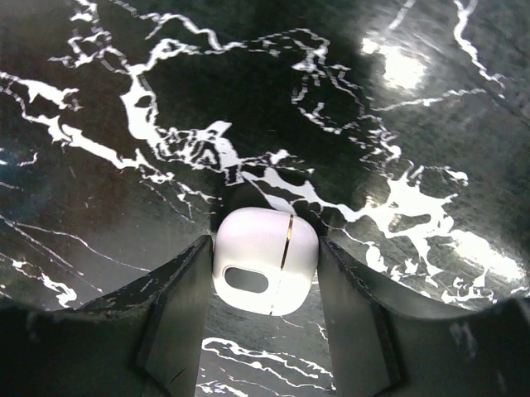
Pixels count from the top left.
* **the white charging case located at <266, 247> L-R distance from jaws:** Right: 1mm.
